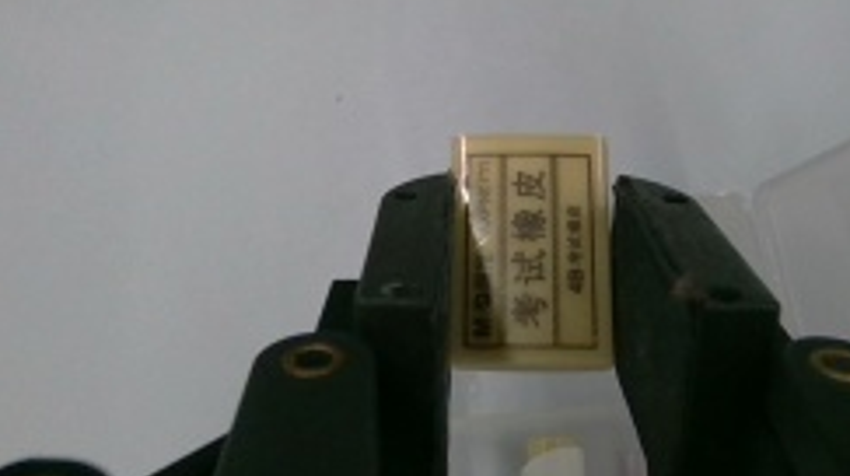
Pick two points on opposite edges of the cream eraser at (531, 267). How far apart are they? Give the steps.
Real size ≈ 2.9 cm
Endpoints: (531, 138), (531, 365)
Size in the image = 365 − 138 = 227 px
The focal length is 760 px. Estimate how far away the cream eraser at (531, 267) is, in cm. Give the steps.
Depth = focal length × real size ÷ size in the image = 760 × 2.9 ÷ 227 = 9.7 cm
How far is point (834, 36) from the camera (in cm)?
20.9
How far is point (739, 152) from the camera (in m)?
0.194
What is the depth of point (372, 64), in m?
0.201
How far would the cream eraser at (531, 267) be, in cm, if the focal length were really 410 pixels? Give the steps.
Depth = focal length × real size ÷ size in the image = 410 × 2.9 ÷ 227 = 5.2 cm
